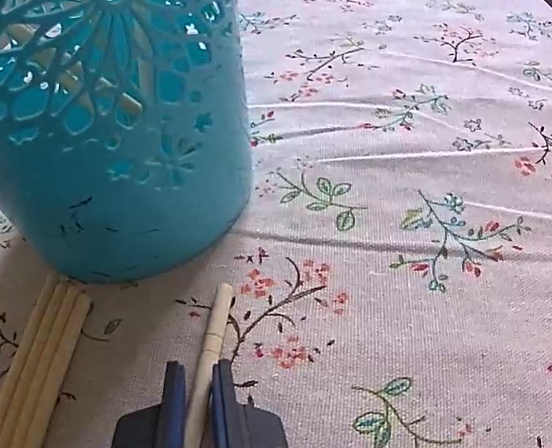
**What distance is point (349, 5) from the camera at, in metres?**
0.296 metres.

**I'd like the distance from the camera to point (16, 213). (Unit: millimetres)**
126 millimetres.

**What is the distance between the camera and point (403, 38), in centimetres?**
25.5 centimetres.

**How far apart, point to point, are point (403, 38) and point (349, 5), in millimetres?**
64 millimetres.

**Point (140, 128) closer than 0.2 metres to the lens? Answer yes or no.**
Yes.

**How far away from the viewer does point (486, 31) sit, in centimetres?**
25.5 centimetres.

